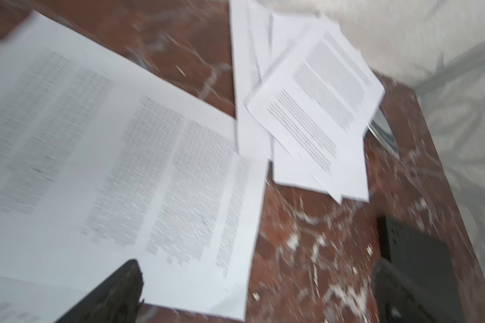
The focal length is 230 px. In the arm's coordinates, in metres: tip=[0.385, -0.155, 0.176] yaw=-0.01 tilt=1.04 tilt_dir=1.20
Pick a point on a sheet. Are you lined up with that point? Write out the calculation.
Sheet: pixel (83, 164)
Where the gripper would land if lowered vertically: (163, 270)
Error right in the picture ≈ -0.086 m
Error up in the picture ≈ 0.082 m
Picture right, in the arm's axes = (cos(yaw), sin(yaw)) = (cos(-0.01), sin(-0.01)) = (1.000, -0.010)
Picture up, in the arm's axes = (-sin(yaw), cos(yaw)) = (0.010, 1.000)
Move = error right * picture right + error up * picture up = -0.086 * (1.000, -0.010) + 0.082 * (0.010, 1.000) = (-0.085, 0.083) m
Goal = tip + move = (0.385, -0.155) + (-0.085, 0.083) = (0.300, -0.072) m
Length of the move = sqrt((-0.085)^2 + 0.083^2) = 0.119 m
Lined up (within 0.02 m)? 0.119 >= 0.02, so no
